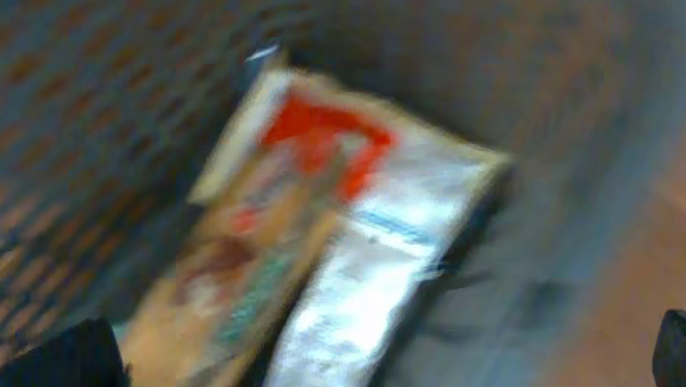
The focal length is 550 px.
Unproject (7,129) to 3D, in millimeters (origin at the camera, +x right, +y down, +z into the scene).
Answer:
(-183, -36, 312)

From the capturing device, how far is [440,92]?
1.346 feet

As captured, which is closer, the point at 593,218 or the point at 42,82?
the point at 593,218

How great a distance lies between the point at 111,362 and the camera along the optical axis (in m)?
0.100

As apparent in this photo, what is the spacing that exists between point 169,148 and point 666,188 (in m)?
0.409

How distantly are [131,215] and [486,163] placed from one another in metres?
0.274

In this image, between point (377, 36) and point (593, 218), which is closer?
point (593, 218)

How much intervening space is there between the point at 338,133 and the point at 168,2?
0.149 m

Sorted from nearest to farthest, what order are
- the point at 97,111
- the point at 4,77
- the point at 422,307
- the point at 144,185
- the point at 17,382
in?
the point at 17,382, the point at 4,77, the point at 97,111, the point at 422,307, the point at 144,185

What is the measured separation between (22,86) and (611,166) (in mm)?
295

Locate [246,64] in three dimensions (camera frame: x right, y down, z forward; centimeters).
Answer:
(-7.7, -10.5, 44.3)

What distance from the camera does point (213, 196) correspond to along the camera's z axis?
434mm

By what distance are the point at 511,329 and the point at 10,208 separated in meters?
0.311

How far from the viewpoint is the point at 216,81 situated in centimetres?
43.0

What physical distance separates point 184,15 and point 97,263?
0.658ft

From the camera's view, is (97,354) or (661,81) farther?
(661,81)

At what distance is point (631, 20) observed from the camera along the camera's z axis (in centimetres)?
21.7

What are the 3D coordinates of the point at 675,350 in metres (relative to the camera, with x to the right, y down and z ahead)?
(0.055, 0.026, 0.087)

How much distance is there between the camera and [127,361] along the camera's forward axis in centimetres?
39.3

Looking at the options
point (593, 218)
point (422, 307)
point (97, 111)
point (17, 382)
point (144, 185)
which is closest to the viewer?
point (17, 382)

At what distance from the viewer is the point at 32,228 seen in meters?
0.371

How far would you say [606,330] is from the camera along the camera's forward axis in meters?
0.418

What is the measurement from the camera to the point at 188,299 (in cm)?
39.3
